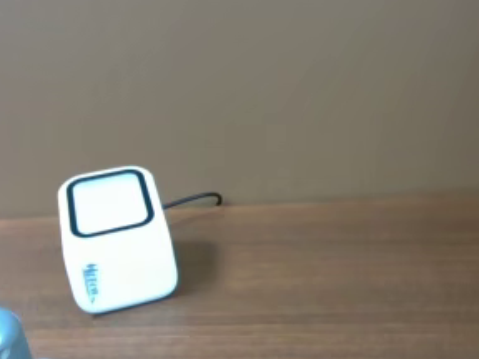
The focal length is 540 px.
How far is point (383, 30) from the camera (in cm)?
53.7
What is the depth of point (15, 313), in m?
0.47
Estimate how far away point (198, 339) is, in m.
0.42
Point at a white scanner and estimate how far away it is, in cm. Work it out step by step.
Position in the image: (120, 263)
Edge pixels: (63, 251), (166, 225)
Size in pixels = sqrt((166 - 63)^2 + (251 - 225)^2) = 106 px
Physical size: about 8.7 cm
Depth = focal length * physical size / size in pixels = 540 * 8.7 / 106 = 44.3 cm
